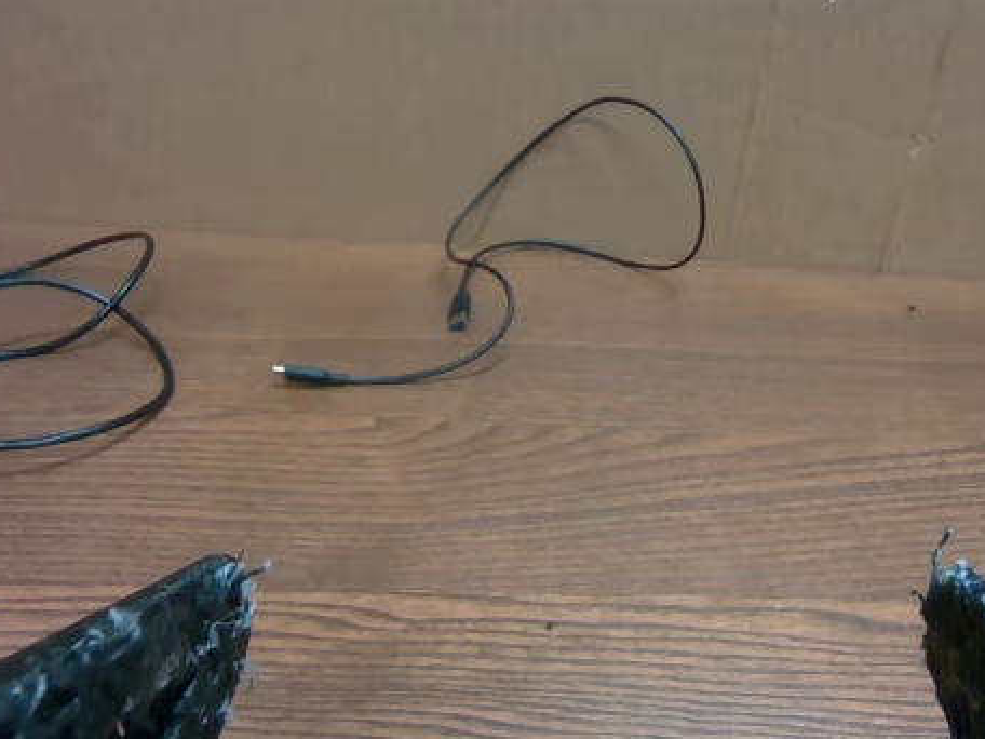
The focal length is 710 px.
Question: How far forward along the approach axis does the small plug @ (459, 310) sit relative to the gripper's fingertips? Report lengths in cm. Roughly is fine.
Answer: 39cm.

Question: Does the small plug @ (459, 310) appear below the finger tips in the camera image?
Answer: No.

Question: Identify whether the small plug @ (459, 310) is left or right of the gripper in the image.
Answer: Left.

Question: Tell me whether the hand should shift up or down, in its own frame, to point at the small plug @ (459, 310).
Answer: Down.

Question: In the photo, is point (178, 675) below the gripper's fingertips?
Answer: Yes.

